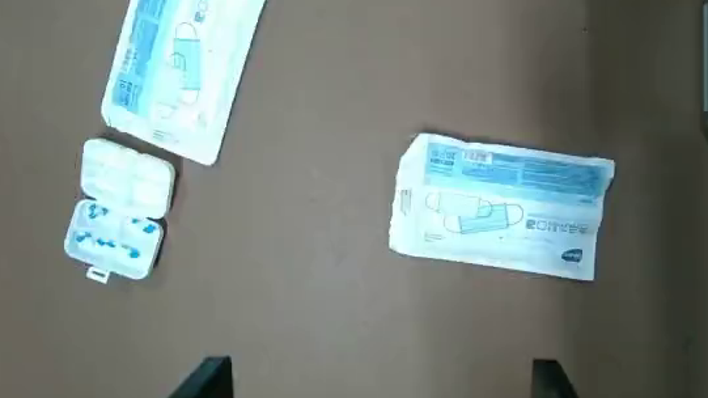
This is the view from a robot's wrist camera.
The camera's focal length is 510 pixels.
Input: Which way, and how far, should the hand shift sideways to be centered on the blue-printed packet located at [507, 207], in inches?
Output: 4.3 in to the right.
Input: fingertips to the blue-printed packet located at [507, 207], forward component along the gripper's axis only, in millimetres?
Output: 431 mm.
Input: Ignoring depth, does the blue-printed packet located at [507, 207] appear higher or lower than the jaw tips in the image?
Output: Higher.
